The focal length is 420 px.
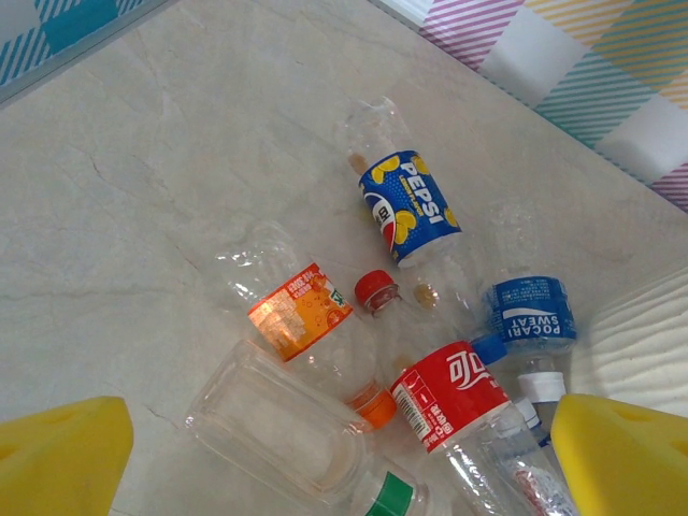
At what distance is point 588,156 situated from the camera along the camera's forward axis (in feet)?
1.63

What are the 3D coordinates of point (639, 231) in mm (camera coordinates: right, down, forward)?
(336, -31, 466)

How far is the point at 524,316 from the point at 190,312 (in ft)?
0.78

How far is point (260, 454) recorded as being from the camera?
0.24 meters

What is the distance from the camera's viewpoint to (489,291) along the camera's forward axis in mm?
319

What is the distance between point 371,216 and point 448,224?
78 millimetres

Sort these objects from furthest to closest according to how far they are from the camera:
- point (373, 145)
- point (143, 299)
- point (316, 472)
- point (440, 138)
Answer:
point (440, 138) > point (373, 145) > point (143, 299) > point (316, 472)

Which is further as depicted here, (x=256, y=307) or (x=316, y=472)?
(x=256, y=307)

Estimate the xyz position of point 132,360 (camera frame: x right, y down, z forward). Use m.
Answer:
(-0.132, 0.065, 0.271)

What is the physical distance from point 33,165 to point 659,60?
58.2 cm

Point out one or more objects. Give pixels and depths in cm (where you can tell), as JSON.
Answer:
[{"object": "red-labelled bottle", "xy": [452, 398], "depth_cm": 24.9}, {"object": "orange-labelled bottle", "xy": [300, 312], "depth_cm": 26.2}, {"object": "Pepsi bottle", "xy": [409, 210], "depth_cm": 31.5}, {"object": "green band", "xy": [391, 496]}, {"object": "Pocari Sweat bottle", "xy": [527, 312], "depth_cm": 30.4}]

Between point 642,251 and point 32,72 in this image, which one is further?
point 642,251

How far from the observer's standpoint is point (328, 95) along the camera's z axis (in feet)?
1.38

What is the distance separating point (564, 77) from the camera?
48.1 centimetres

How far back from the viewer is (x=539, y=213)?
43.4 centimetres

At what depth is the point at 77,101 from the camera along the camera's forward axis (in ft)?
1.11

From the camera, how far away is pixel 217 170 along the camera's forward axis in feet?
1.14

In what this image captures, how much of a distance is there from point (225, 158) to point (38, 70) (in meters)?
0.21
